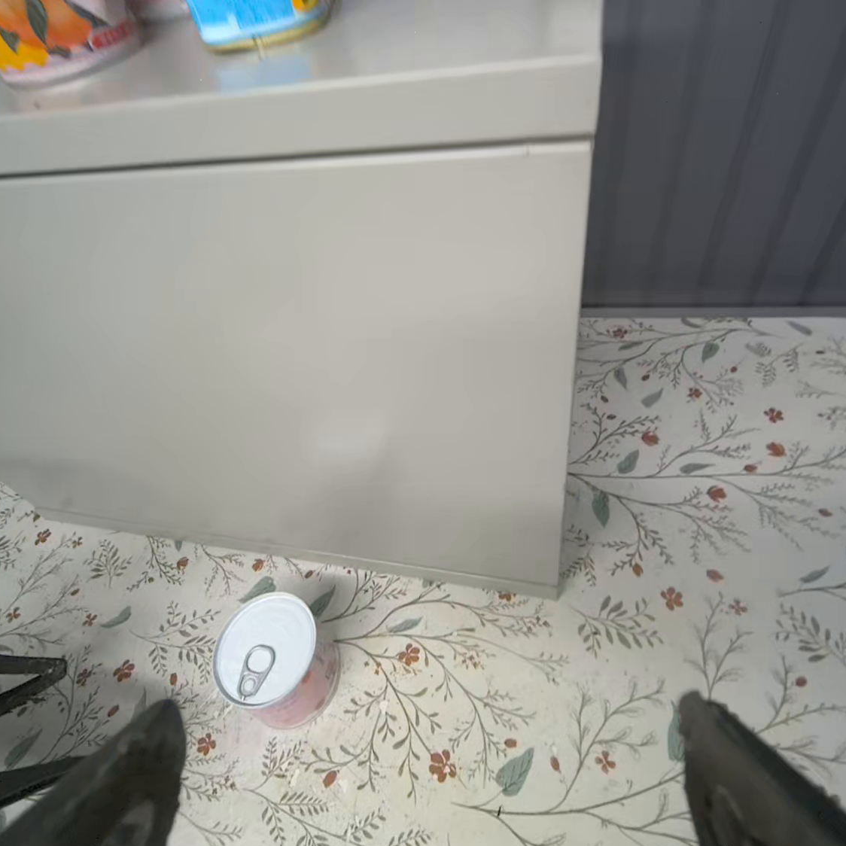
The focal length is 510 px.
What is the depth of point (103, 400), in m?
0.335
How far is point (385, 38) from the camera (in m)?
0.182
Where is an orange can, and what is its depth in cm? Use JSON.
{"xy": [44, 42], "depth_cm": 20.7}
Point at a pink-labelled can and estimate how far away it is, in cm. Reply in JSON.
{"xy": [275, 666], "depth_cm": 34.8}
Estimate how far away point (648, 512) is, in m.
0.441
